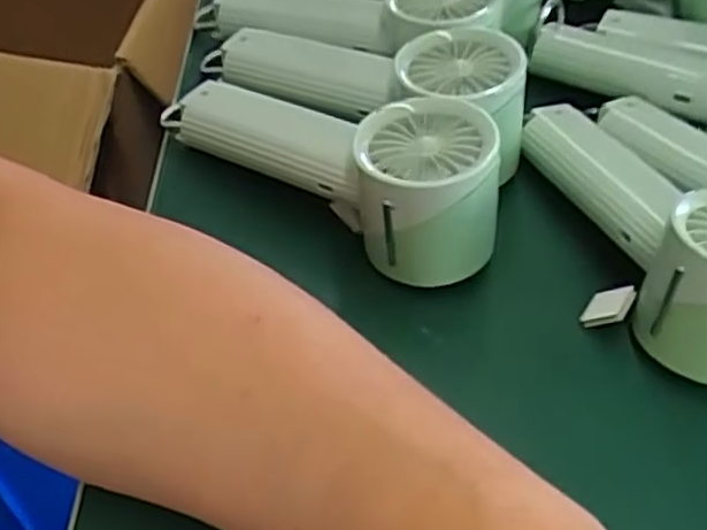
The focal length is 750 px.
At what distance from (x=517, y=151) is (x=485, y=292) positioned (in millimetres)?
85

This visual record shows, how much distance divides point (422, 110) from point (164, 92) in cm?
22.6

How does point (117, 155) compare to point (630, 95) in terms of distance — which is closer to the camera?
point (630, 95)

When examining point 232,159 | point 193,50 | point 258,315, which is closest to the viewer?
point 258,315

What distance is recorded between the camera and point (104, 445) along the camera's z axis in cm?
24.2

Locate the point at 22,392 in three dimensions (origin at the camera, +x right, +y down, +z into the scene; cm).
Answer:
(-10.6, 4.1, 24.4)

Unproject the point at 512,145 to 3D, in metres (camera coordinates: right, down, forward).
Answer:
(0.080, -0.060, 0.381)

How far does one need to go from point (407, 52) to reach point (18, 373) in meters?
0.22

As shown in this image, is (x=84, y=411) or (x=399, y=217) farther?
(x=399, y=217)

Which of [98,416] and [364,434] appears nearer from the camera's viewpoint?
[364,434]

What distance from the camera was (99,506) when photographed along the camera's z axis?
0.27 m

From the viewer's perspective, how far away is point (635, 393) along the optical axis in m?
0.33

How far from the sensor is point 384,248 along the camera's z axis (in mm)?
337

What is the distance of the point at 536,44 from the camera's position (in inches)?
17.16

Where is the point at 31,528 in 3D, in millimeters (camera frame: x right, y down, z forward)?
(-397, 325, 932)

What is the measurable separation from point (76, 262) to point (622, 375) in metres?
0.23

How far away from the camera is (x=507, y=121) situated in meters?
0.36

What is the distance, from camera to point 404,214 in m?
0.31

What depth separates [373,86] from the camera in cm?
38.4

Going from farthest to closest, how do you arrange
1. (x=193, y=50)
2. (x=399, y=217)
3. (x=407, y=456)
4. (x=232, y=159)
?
1. (x=193, y=50)
2. (x=232, y=159)
3. (x=399, y=217)
4. (x=407, y=456)

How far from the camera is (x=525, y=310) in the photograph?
347 millimetres

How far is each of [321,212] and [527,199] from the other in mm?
103

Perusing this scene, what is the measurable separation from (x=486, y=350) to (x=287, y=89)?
17.1cm
